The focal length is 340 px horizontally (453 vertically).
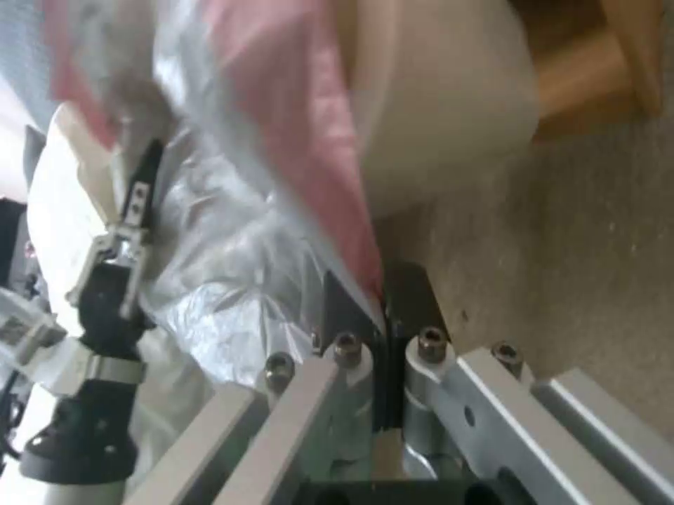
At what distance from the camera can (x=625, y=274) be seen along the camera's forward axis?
1.457ft

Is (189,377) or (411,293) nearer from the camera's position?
(411,293)

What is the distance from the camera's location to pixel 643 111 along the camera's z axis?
0.462 m

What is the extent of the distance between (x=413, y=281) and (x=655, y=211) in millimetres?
497

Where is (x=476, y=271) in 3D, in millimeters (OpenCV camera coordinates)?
(253, 29, 617)

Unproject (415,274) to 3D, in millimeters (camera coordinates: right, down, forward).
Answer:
(28, 7, 123)

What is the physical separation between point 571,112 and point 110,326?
23.49 inches

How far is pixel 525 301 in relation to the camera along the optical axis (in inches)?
21.18

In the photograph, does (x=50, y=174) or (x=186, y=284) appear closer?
(x=186, y=284)

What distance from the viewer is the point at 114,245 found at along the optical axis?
245 millimetres

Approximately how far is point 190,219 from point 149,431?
0.278 metres

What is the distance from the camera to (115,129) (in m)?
0.274

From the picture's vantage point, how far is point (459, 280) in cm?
64.1

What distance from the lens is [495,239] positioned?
60.1 centimetres

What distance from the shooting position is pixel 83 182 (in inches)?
12.70

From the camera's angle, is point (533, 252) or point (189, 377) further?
point (533, 252)

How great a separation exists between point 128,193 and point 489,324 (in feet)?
1.774
